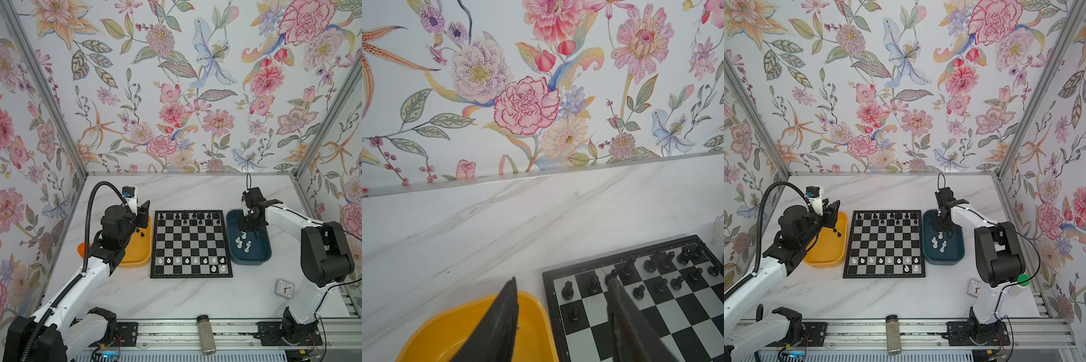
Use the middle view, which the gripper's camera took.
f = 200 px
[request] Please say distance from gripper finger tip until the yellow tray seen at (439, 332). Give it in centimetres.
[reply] 24.4 cm
